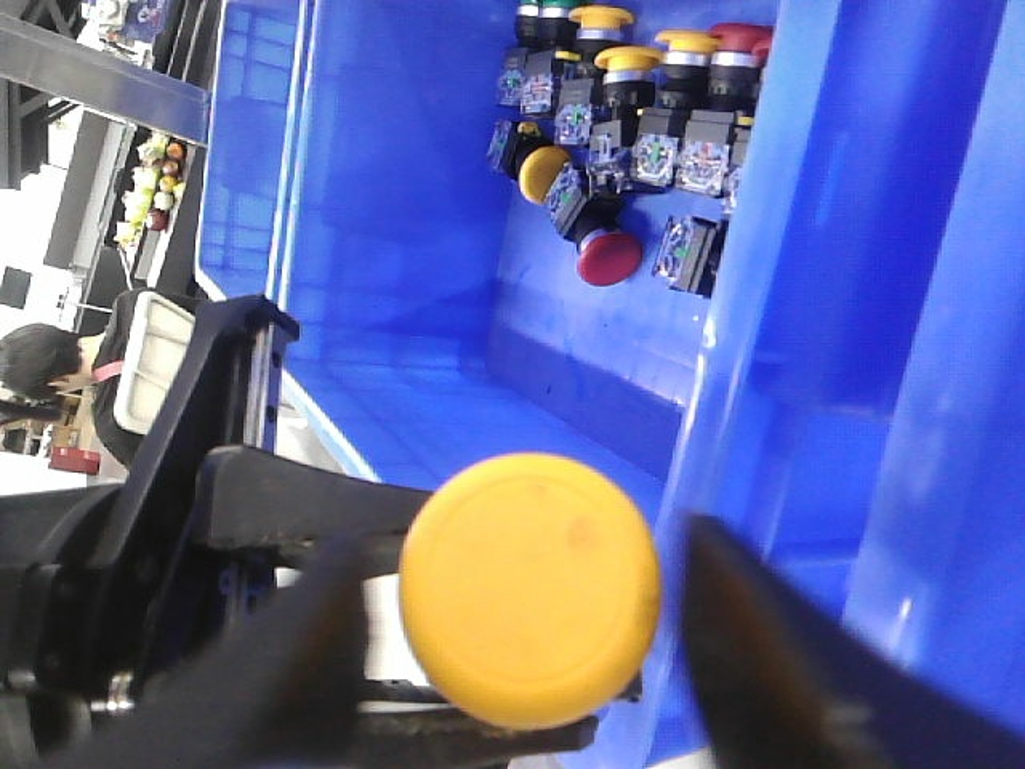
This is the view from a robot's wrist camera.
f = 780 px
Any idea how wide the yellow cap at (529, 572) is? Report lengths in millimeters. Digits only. 33
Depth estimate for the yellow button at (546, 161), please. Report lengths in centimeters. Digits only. 47.9
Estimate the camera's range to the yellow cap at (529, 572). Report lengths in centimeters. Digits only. 10.0
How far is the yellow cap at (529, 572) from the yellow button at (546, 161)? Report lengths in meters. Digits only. 0.410
